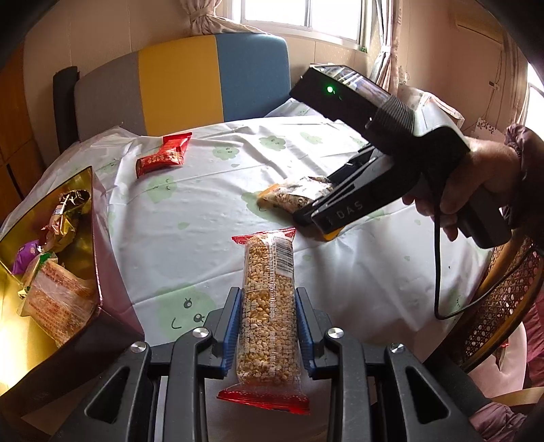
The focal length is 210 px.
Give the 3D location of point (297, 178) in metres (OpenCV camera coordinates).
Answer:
(0.038, -0.073, 0.252)

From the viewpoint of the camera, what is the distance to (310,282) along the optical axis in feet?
0.54

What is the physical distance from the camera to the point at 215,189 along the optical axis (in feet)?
0.82

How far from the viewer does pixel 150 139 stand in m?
0.37

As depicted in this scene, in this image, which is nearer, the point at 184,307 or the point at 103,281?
the point at 103,281

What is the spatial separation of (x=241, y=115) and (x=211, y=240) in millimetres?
922

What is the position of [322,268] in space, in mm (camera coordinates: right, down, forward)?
(47, 27, 173)

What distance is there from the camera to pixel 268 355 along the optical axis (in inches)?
3.35

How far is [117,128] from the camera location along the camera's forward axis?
0.60m

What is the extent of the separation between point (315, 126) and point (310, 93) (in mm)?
403

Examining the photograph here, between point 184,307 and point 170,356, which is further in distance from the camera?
point 184,307

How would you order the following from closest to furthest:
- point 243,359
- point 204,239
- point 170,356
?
point 170,356, point 243,359, point 204,239

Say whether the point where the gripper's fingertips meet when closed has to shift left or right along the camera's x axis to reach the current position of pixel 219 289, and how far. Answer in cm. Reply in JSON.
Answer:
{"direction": "left", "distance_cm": 3.7}

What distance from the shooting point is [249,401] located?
0.239ft

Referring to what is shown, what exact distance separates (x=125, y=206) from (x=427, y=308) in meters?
0.36

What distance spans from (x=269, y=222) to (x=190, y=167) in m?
0.17

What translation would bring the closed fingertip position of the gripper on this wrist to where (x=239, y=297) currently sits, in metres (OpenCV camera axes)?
(-0.015, -0.003, -0.023)

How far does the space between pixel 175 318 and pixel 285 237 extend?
99 millimetres

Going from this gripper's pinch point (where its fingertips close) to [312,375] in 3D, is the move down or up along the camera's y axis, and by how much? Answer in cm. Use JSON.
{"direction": "down", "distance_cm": 1.7}

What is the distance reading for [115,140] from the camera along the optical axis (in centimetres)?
42.4

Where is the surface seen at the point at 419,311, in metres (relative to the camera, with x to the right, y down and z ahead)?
(0.136, 0.066, 0.142)

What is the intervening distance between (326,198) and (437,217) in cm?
9.2

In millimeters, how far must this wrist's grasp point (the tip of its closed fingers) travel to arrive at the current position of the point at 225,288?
42

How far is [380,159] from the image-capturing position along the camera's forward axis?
0.12 m

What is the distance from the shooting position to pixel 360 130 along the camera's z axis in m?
0.11

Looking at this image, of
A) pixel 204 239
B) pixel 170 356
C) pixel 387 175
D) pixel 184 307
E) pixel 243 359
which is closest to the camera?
pixel 170 356

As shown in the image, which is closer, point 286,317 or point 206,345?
point 206,345
